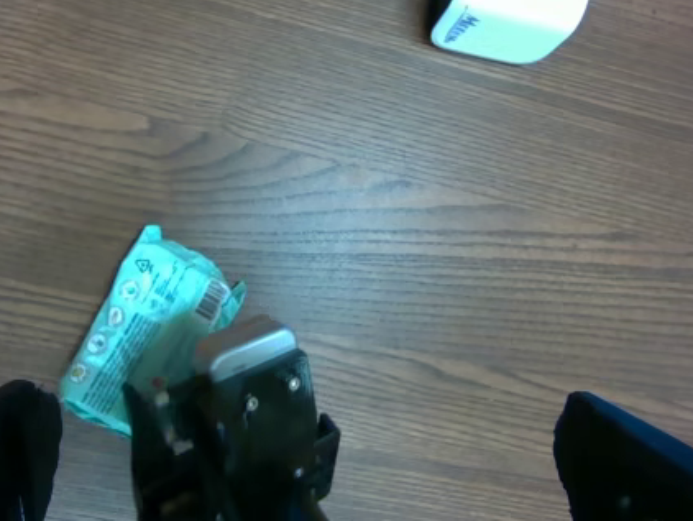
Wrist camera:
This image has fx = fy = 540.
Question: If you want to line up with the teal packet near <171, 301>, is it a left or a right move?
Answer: Left.

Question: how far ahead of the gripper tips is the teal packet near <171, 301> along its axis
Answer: 208 mm.

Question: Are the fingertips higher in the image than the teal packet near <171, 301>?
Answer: No.

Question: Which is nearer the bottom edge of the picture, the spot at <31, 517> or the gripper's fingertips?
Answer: The spot at <31, 517>.

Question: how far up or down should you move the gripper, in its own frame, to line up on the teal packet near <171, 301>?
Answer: 116 mm down.

